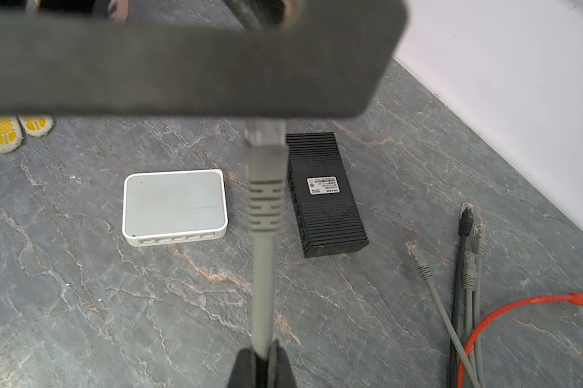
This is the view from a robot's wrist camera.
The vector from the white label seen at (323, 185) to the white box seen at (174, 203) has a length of 0.167 m.
